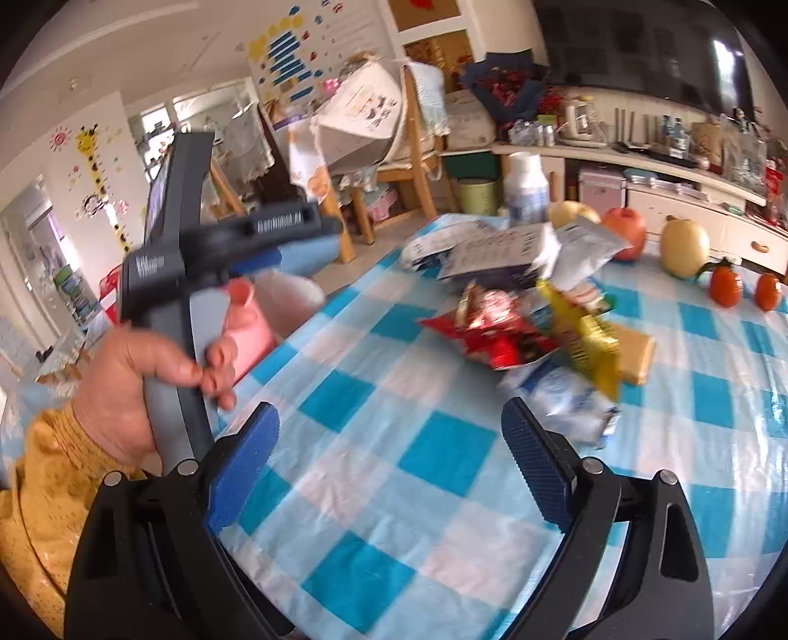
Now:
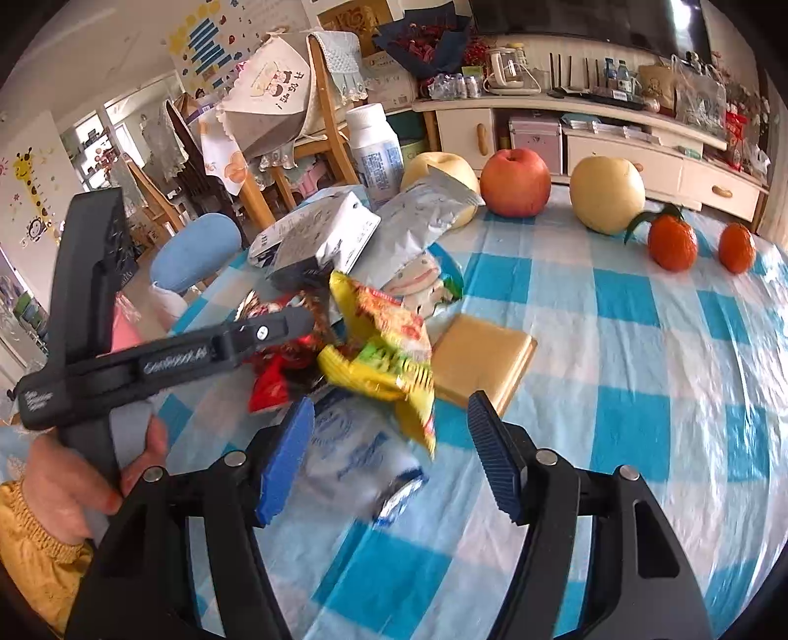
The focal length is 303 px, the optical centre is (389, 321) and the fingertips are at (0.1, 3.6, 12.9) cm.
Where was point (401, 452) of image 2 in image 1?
[604, 398]
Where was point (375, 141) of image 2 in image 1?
[533, 184]
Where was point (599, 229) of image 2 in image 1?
[678, 274]
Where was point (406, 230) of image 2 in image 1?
[583, 258]
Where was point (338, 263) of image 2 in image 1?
[543, 273]
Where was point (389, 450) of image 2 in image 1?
[597, 397]
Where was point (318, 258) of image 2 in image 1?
[532, 266]
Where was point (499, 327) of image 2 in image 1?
[634, 330]
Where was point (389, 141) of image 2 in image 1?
[543, 186]
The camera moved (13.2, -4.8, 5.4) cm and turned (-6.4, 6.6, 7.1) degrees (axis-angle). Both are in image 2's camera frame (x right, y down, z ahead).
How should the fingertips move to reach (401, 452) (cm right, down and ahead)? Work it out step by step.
Same point in image 1: (604, 398)
Lens distortion: too large to triangulate
Depth by eye ≈ 13.9 cm
Right of the camera ≈ 0.6 cm
Down from the camera ≈ 6.4 cm
From the fingertips = (right, down, depth) - fingertips = (0.6, 6.4, 13.9) - (0.1, 3.6, 12.9) = (0.5, 2.8, 1.0) cm
Between the fingers? no
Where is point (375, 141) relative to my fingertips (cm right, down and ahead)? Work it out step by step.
Same point in image 1: (533, 184)
Lens distortion: too large to triangulate
Depth by eye ≈ 26.1 cm
Right of the camera ≈ -1.4 cm
Down from the camera ≈ -17.9 cm
From the fingertips = (right, down, depth) - fingertips = (-1.4, -17.9, 26.1) - (0.1, 3.6, 12.9) = (-1.5, -21.5, 13.2) cm
Between the fingers? no
